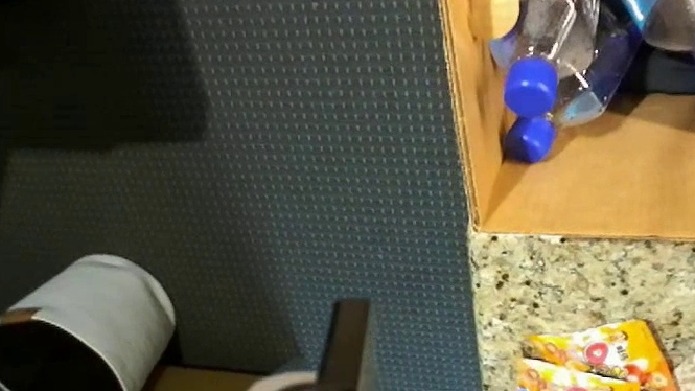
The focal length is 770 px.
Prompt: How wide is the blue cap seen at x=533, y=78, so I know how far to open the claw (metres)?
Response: roughly 0.030 metres

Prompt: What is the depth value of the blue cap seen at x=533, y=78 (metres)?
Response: Close to 0.439 metres.

